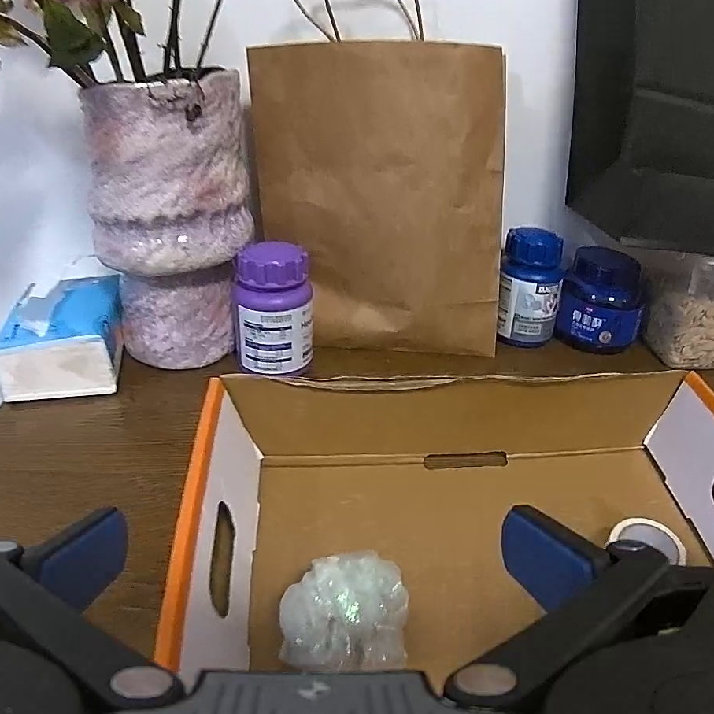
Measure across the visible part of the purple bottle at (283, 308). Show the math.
True size: about 6.0 cm
Edges: (235, 308), (312, 308)
Size in the image = 312 - 235 = 77 px
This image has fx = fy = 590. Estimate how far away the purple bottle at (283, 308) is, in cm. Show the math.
Distance from the camera = focal length * true size / size in the image = 590 * 6.0 / 77 = 46.0 cm
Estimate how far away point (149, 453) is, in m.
0.401
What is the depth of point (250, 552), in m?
0.313
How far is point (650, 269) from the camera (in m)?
0.495
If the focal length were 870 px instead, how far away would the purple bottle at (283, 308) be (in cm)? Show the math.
Distance from the camera = focal length * true size / size in the image = 870 * 6.0 / 77 = 67.8 cm
